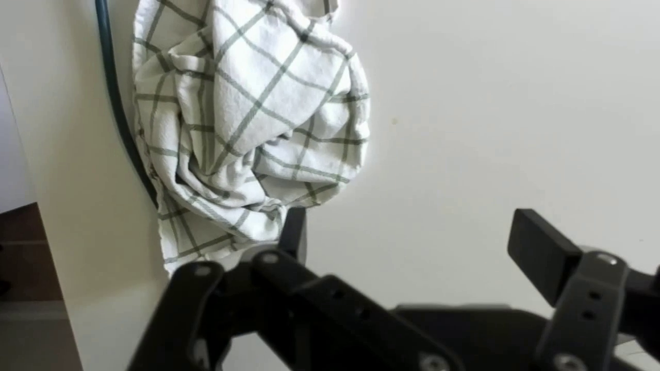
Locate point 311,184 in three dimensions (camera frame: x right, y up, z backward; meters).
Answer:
(-0.020, 0.003, -0.346)

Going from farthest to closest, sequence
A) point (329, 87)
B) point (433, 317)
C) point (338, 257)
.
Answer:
1. point (338, 257)
2. point (329, 87)
3. point (433, 317)

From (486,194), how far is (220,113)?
234 millimetres

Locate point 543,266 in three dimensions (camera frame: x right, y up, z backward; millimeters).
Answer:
(74, -28, -133)

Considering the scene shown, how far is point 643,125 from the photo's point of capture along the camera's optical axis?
30.7cm

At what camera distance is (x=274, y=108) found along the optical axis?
0.293 m

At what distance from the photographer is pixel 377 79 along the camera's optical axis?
318mm

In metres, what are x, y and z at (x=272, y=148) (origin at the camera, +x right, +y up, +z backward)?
(-0.052, 0.034, -0.327)

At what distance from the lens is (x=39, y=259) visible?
1147 millimetres

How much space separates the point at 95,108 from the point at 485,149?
0.353 meters

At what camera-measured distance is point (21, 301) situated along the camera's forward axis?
119.9 cm

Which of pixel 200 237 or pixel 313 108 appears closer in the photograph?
pixel 313 108

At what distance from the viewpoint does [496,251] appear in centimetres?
34.6

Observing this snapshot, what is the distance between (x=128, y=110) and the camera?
345 mm

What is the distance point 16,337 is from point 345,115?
121.1 centimetres

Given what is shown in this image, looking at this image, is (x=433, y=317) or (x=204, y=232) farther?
(x=204, y=232)

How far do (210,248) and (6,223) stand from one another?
3.749 feet

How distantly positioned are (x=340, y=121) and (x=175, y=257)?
0.681ft

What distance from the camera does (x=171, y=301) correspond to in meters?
0.097

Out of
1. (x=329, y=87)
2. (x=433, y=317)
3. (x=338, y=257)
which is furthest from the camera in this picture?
(x=338, y=257)

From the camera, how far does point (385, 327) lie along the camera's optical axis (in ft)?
0.264

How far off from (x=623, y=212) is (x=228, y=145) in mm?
338

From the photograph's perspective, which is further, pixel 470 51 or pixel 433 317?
pixel 470 51
